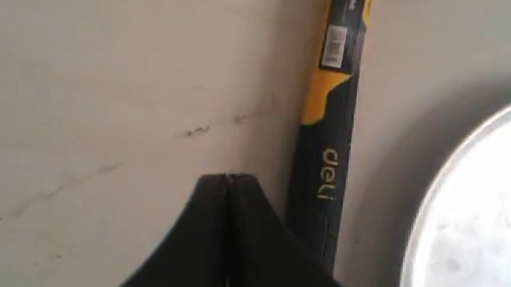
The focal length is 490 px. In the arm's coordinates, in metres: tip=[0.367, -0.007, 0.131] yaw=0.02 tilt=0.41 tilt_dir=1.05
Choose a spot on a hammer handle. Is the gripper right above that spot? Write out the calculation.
Hammer handle: pixel (321, 159)
Spot straight below the gripper: (167, 136)
Error right in the picture ~ 0.078 m
Error up in the picture ~ -0.011 m
Picture right, in the arm's axes = (cos(yaw), sin(yaw)) = (cos(0.02), sin(0.02)) = (1.000, 0.020)
Picture up, in the arm's axes = (-sin(yaw), cos(yaw)) = (-0.020, 1.000)
Move = error right * picture right + error up * picture up = 0.078 * (1.000, 0.020) + (-0.011) * (-0.020, 1.000) = (0.078, -0.009) m
Target = tip + move = (0.367, -0.007) + (0.078, -0.009) = (0.445, -0.016) m
Distance to move = sqrt(0.078**2 + (-0.009)**2) = 0.079 m
Lined up (within 0.02 m)? 0.079 >= 0.02, so no
